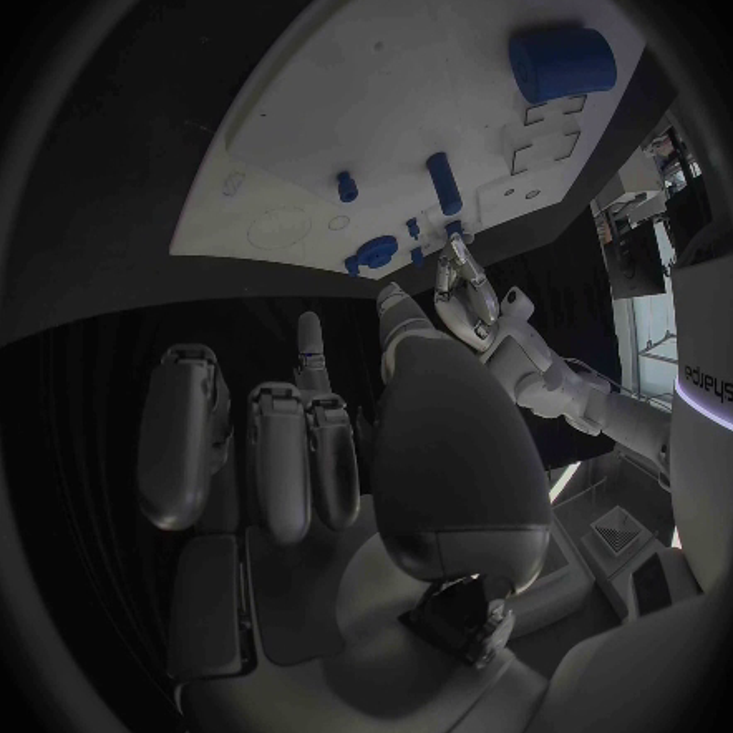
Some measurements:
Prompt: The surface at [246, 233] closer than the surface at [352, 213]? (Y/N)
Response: Y

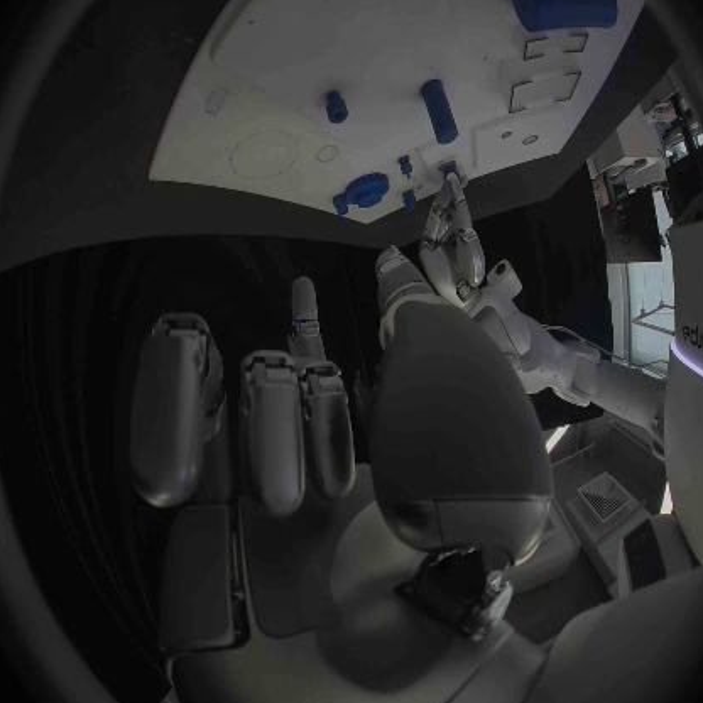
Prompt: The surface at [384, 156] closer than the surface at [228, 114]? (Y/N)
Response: N

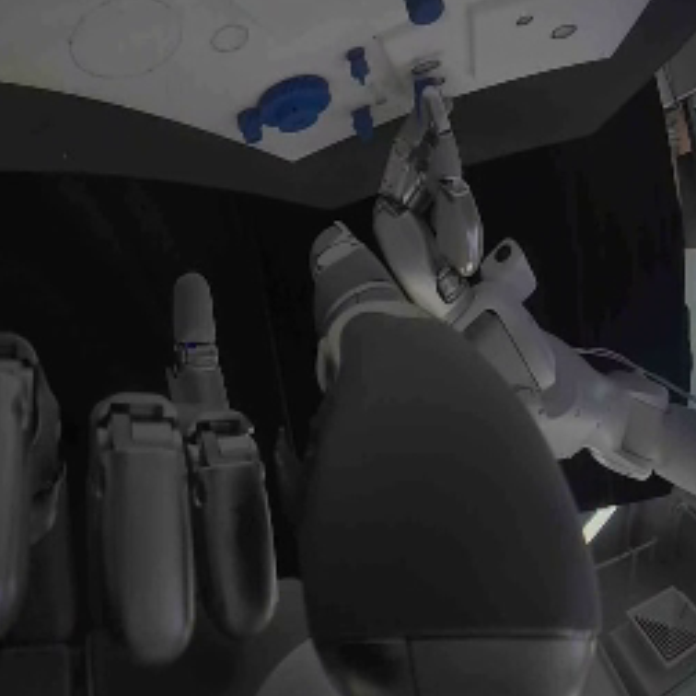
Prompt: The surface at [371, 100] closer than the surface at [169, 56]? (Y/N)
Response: N

